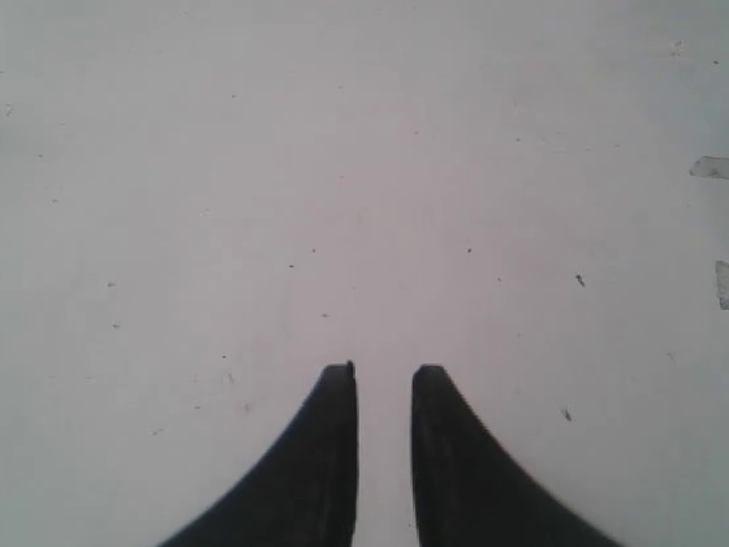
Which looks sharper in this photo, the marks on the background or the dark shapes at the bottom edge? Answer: The marks on the background look sharper, while the dark shapes at the bottom are blurry.
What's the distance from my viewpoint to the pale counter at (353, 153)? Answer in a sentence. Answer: The photo places the pale counter at (353, 153) at a depth of 377 mm.
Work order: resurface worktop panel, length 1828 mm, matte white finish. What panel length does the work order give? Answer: The work order gives a panel length of 1828 mm.
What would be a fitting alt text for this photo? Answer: A robot gripper's view of a pale, speckled surface with nothing set between its jaws.
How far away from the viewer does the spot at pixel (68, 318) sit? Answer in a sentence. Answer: Measured from the camera, the spot at pixel (68, 318) is 295 mm away.
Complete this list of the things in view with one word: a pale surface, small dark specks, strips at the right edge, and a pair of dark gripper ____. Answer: Fingers
